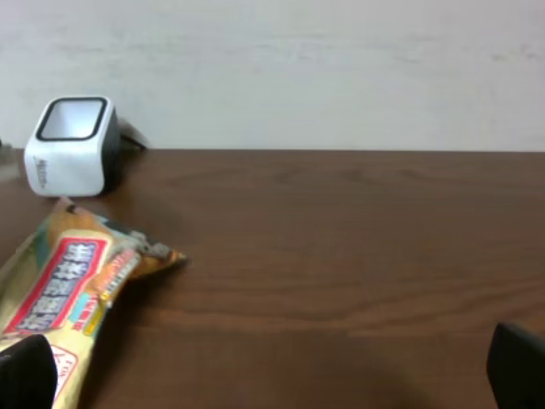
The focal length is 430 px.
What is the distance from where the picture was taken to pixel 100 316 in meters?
0.273

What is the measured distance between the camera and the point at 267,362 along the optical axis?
11.33 inches

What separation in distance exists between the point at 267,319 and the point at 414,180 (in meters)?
0.291

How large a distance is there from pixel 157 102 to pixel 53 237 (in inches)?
11.64

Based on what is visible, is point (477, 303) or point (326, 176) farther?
point (326, 176)

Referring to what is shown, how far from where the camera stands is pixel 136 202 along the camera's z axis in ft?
1.574

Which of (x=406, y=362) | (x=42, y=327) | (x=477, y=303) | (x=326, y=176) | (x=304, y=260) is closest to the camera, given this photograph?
(x=42, y=327)

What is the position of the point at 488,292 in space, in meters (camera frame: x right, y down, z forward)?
(0.176, 0.072, 0.347)

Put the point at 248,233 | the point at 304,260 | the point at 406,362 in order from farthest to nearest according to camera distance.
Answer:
the point at 248,233 > the point at 304,260 > the point at 406,362

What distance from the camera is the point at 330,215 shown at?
1.489ft

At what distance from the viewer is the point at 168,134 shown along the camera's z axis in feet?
1.977

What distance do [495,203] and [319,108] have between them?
24.9cm

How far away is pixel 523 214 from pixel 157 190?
40.7 centimetres

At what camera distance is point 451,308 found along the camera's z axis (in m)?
0.331

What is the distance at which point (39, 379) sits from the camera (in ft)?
0.268

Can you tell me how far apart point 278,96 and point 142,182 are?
0.212 m

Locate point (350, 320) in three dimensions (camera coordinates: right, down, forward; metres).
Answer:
(0.059, 0.088, 0.322)

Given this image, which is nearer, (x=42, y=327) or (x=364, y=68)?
(x=42, y=327)

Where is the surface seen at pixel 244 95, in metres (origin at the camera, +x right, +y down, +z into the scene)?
(-0.038, -0.146, 0.572)

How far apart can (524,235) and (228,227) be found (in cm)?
29.3

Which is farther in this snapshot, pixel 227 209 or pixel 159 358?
pixel 227 209

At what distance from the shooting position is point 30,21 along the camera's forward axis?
53.2 centimetres

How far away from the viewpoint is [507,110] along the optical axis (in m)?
0.574
